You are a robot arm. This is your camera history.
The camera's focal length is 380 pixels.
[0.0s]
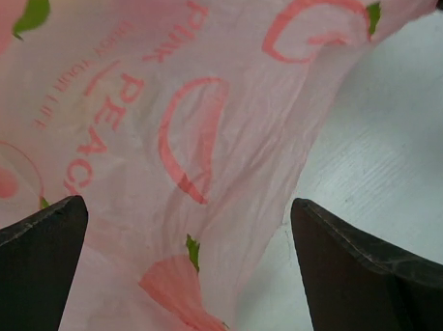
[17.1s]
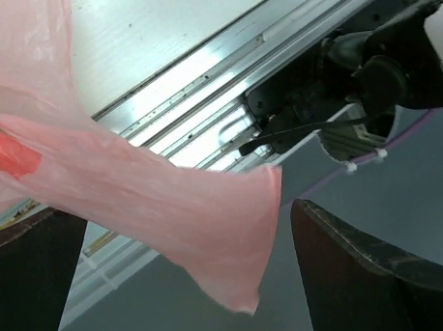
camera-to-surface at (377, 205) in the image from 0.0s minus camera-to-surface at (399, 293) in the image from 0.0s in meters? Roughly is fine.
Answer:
0.27 m
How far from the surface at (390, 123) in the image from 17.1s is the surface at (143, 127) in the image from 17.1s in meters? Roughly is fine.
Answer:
0.26 m
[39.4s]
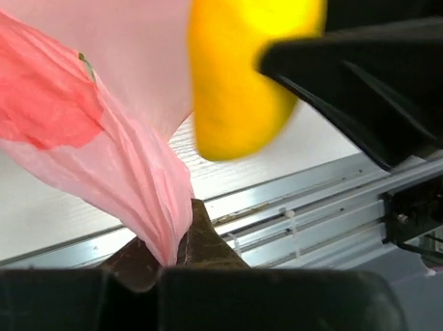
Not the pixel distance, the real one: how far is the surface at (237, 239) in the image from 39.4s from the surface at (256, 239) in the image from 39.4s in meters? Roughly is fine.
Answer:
0.02 m
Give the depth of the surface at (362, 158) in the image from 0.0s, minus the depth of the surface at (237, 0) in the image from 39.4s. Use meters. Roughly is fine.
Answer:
0.18 m
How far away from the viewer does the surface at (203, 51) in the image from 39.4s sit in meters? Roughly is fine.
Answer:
0.17 m
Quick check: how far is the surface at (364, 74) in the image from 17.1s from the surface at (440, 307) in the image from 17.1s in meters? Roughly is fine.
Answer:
0.24 m
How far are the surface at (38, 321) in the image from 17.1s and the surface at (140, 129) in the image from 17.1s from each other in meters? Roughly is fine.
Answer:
0.22 m
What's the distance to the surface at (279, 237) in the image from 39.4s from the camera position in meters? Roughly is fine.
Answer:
0.41 m
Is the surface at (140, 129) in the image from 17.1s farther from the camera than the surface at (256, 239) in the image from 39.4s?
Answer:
no
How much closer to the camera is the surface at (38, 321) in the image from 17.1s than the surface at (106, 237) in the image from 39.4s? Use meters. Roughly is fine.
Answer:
0.23 m
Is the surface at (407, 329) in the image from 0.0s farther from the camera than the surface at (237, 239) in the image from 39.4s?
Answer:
no
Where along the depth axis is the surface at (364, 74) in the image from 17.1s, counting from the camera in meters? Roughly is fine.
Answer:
0.27 m
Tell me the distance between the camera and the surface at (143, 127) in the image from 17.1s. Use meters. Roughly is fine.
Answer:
0.32 m
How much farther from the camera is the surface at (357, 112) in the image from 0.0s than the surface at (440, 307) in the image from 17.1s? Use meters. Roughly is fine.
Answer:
0.28 m
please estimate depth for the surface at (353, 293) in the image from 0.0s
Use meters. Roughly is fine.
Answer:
0.09 m
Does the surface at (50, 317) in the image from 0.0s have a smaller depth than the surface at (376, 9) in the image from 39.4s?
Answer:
yes
